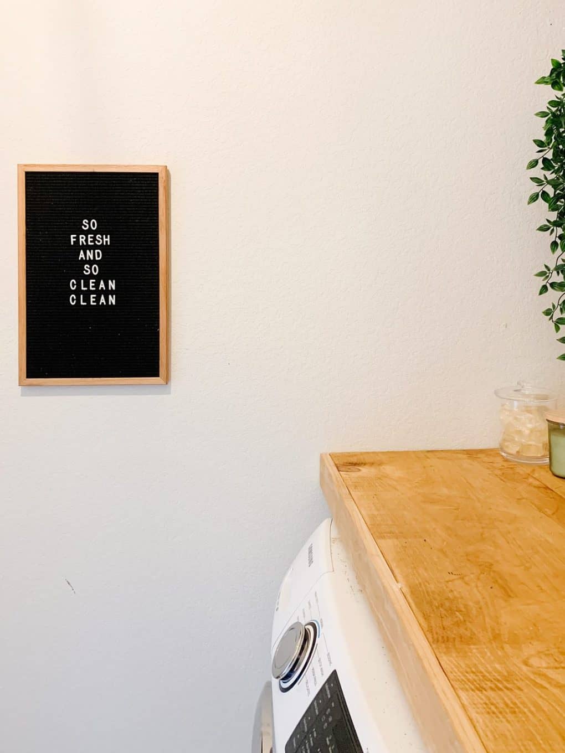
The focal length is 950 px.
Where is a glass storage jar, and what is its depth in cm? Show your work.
Pixel: (525, 422)
Endpoints: (524, 382), (525, 462)
Apparent size = √((525 - 524)² + (462 - 382)²) = 80 px
Physical size ≈ 13.6 cm
Depth = focal length × physical size / apparent size = 950 × 13.6 / 80 = 161.5 cm
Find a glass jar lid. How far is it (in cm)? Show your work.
Pixel: (525, 393)
Endpoints: (494, 391), (556, 395)
Apparent size = √((556 - 494)² + (395 - 391)²) = 62 px
Physical size ≈ 10.6 cm
Depth = focal length × physical size / apparent size = 950 × 10.6 / 62 = 162.4 cm
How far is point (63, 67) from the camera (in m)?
1.552
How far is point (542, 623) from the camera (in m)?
1.112
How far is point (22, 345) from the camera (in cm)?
158.4
